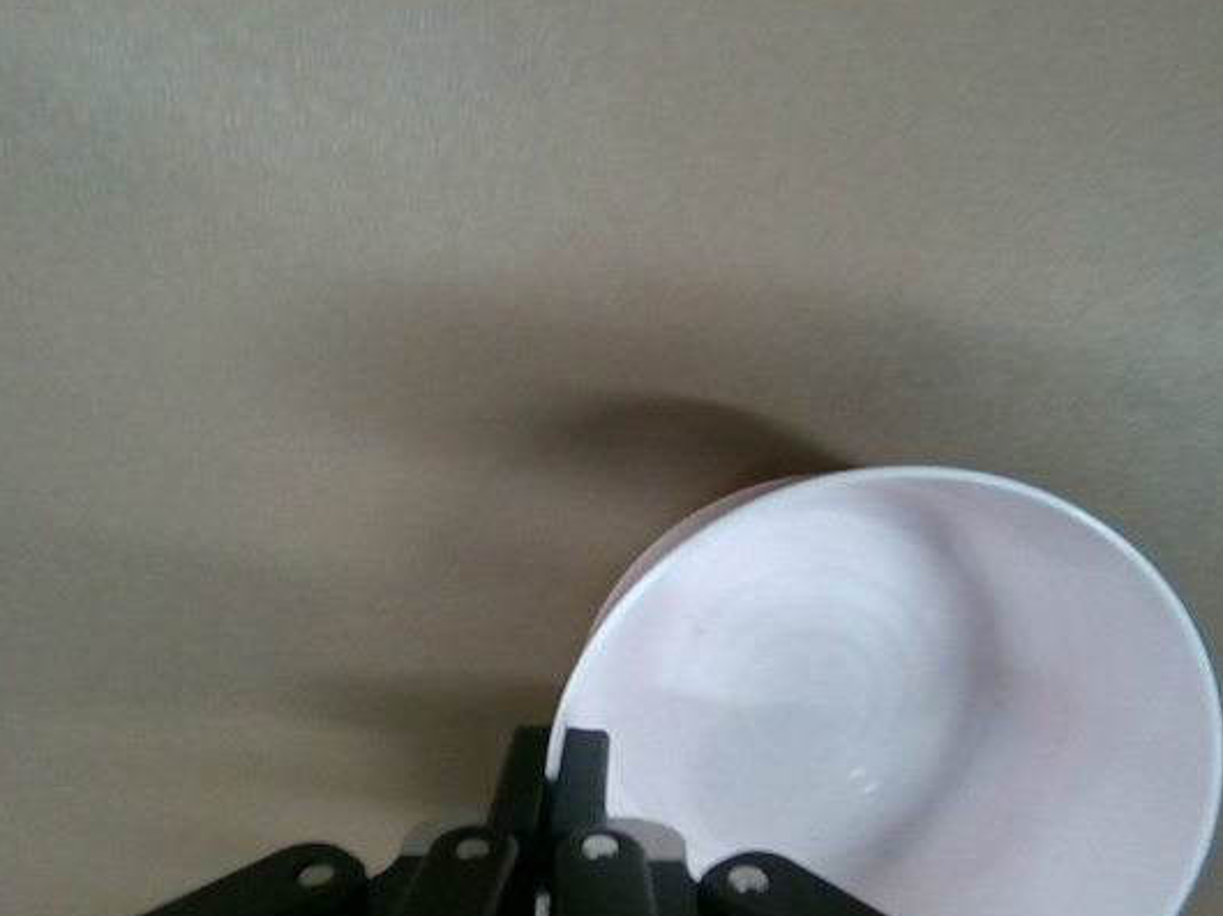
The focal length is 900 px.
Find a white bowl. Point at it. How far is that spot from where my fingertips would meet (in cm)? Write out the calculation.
Where the fingertips would meet: pixel (558, 818), depth: about 16.4 cm
White bowl: pixel (912, 679), depth: about 19.0 cm
Ahead = object depth - fingertip depth = 19.0 - 16.4 = 2.6 cm
Right of the fingertips: about 7.4 cm
Down from the fingertips: about -2.0 cm
Distance = sqrt(ahead^2 + right^2 + down^2) = sqrt(2.6^2 + 7.4^2 + (-2.0)^2) = 8.1 cm
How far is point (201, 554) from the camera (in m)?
0.179
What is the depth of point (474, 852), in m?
0.118
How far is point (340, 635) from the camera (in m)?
0.185
